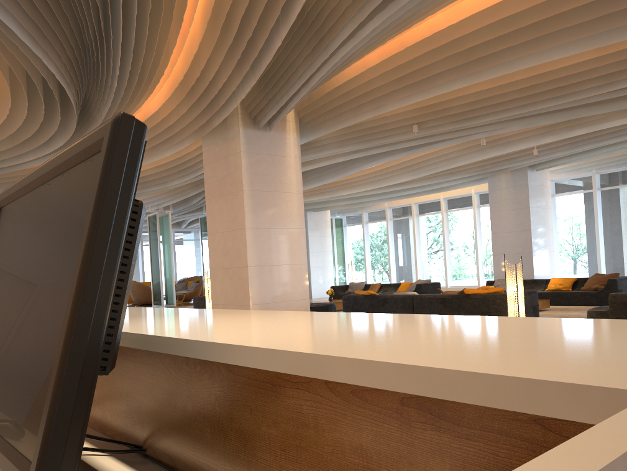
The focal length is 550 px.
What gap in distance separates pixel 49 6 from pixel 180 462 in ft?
20.3

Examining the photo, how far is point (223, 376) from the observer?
25.8 inches

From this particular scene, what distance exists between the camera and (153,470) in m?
0.77

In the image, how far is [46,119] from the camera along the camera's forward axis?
9.50 metres

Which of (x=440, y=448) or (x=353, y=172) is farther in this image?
(x=353, y=172)

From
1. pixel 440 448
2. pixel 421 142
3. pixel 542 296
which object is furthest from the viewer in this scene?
pixel 542 296

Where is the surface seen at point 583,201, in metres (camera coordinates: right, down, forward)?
(8.16, -1.01, 16.45)

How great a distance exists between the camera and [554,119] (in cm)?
984

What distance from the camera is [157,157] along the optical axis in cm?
1118

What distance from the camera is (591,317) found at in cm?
756

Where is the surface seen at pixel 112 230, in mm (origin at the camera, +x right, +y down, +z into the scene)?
(-186, -4, 517)

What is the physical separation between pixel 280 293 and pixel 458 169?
8126 millimetres

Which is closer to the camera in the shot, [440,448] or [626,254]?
[440,448]

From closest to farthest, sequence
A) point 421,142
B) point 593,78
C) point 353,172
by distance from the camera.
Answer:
point 593,78
point 421,142
point 353,172

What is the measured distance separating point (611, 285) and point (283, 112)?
761 cm

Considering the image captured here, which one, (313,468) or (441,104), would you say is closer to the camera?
(313,468)

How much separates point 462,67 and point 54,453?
25.1 ft

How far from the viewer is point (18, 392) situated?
58 centimetres

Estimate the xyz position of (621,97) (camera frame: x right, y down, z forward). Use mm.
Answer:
(5020, -2235, 8947)

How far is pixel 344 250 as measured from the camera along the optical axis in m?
24.1

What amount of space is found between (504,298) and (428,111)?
11.6ft

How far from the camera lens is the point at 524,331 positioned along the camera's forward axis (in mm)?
492

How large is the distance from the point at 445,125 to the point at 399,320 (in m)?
9.77
